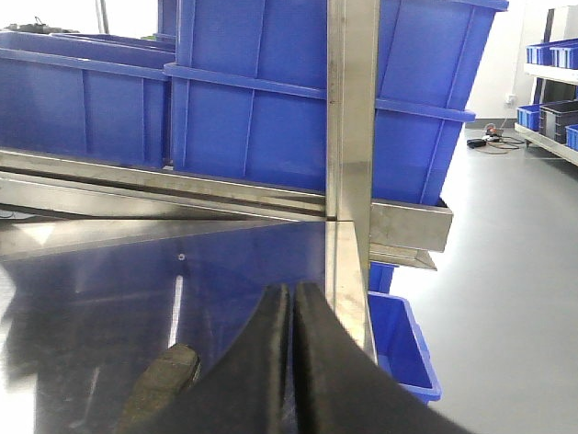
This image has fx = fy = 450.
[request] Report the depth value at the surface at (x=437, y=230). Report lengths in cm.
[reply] about 69.1 centimetres
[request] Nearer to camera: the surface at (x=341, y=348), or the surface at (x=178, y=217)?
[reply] the surface at (x=341, y=348)
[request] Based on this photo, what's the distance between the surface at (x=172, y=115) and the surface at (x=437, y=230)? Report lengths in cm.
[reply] about 44.6 centimetres
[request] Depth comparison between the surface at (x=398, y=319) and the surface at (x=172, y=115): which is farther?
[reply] the surface at (x=398, y=319)
